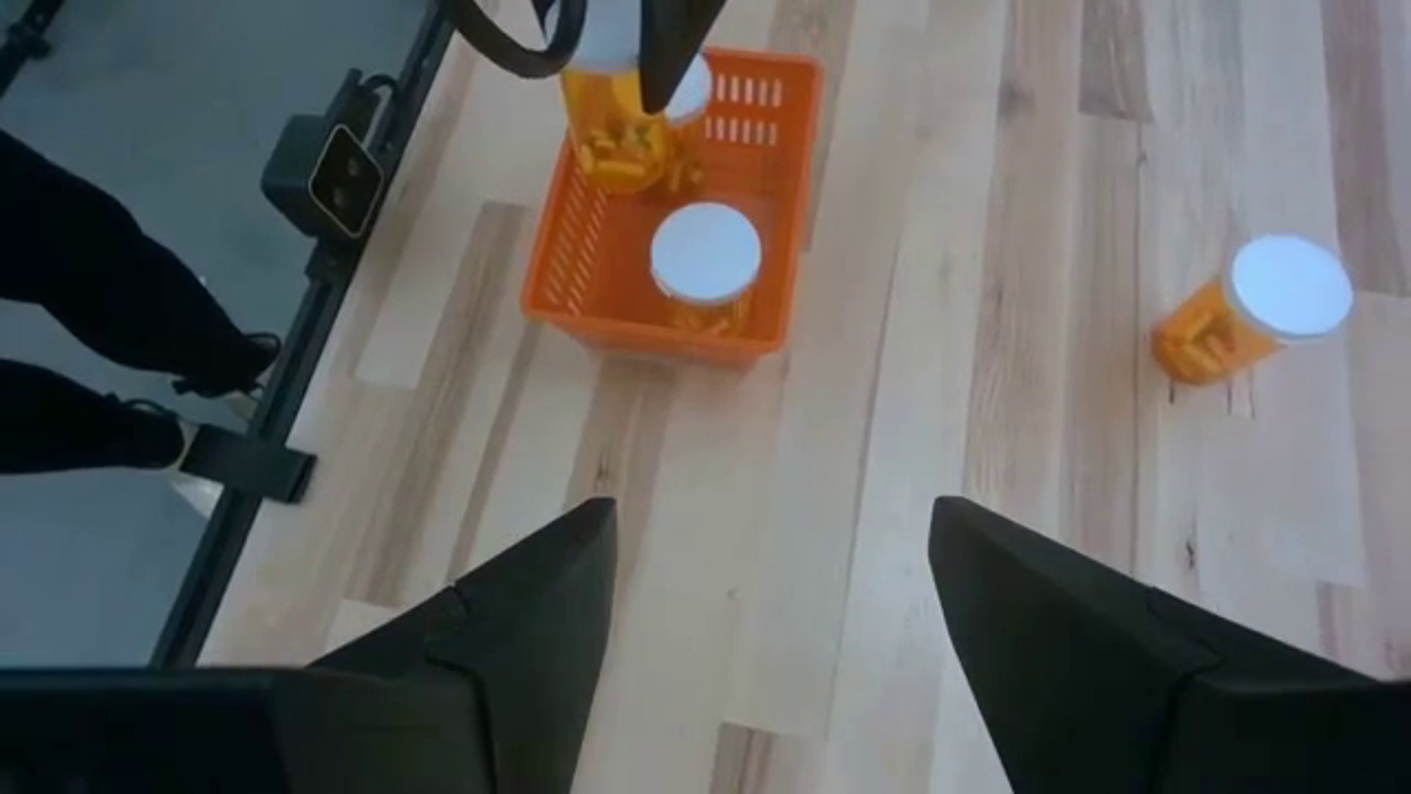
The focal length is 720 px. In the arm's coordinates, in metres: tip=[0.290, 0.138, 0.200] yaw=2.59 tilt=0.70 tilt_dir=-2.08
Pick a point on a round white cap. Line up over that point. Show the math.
Round white cap: pixel (1290, 285)
Spot straight below the gripper: (746, 610)
Gap right in the picture ≈ 0.217 m
Gap up in the picture ≈ 0.121 m
Picture right, in the arm's axes = (cos(yaw), sin(yaw)) = (cos(2.59), sin(2.59)) = (-0.852, 0.524)
Picture up, in the arm's axes = (-sin(yaw), cos(yaw)) = (-0.524, -0.852)
Move = gap right · picture right + gap up · picture up = 0.217 · (-0.852, 0.524) + 0.121 · (-0.524, -0.852) = (-0.248, 0.011) m
New position = tip + move = (0.290, 0.138) + (-0.248, 0.011) = (0.042, 0.149) m
Distance to move = √((-0.248)² + 0.011²) = 0.248 m
Already lined up (within 0.02 m)? 0.248 ≥ 0.02, so no
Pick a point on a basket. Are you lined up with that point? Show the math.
Basket: pixel (596, 296)
Spot straight below the gripper: (746, 610)
Gap right in the picture ≈ -0.074 m
Gap up in the picture ≈ 0.152 m
Picture right, in the arm's axes = (cos(yaw), sin(yaw)) = (cos(2.59), sin(2.59)) = (-0.852, 0.524)
Picture up, in the arm's axes = (-sin(yaw), cos(yaw)) = (-0.524, -0.852)
Move = gap right · picture right + gap up · picture up = -0.074 · (-0.852, 0.524) + 0.152 · (-0.524, -0.852) = (-0.017, -0.168) m
New position = tip + move = (0.290, 0.138) + (-0.017, -0.168) = (0.273, -0.030) m
Distance to move = √((-0.017)² + (-0.168)²) = 0.169 m
Lined up (within 0.02 m)? 0.169 ≥ 0.02, so no
